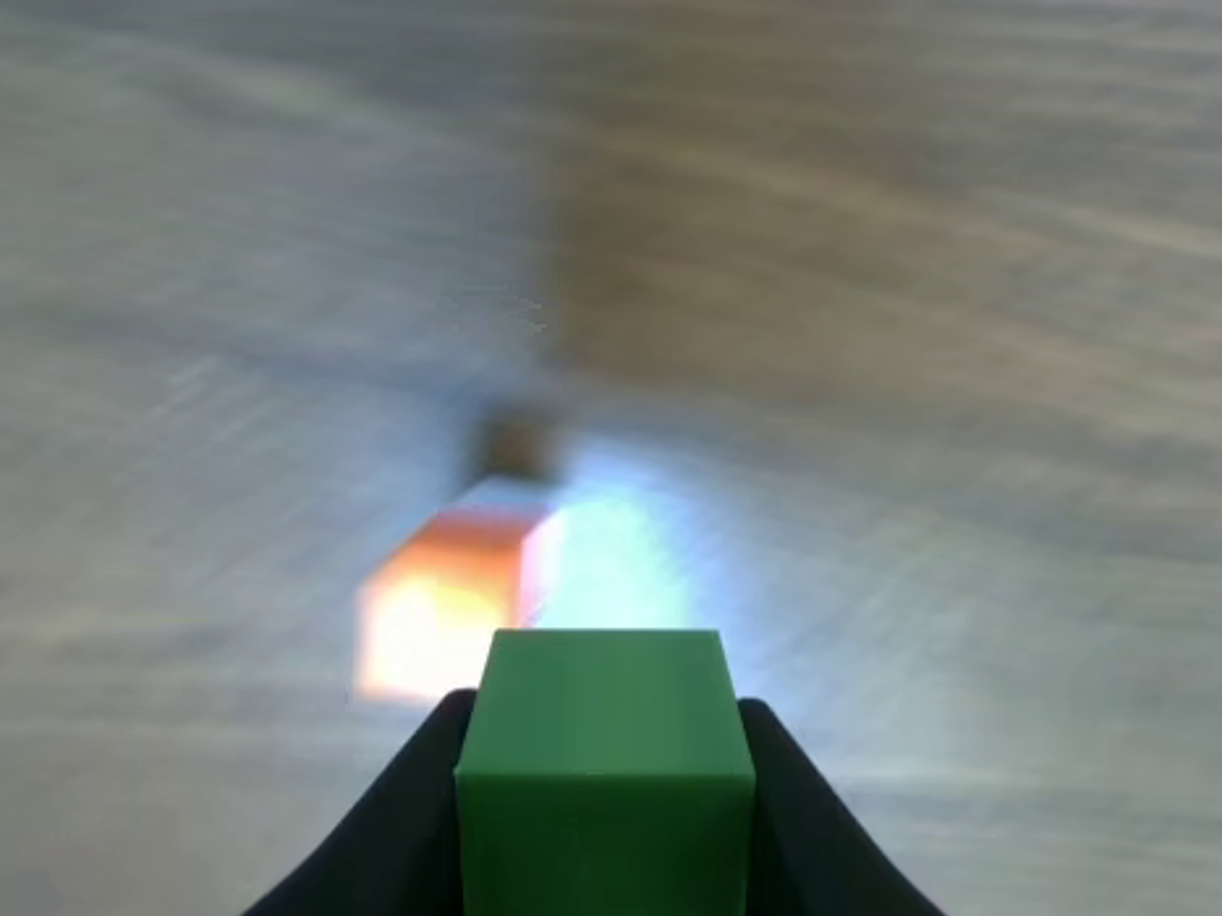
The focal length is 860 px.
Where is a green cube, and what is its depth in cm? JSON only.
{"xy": [608, 773], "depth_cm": 7.6}
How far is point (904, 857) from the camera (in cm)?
26.3
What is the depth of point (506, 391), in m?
0.241
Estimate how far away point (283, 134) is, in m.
0.232
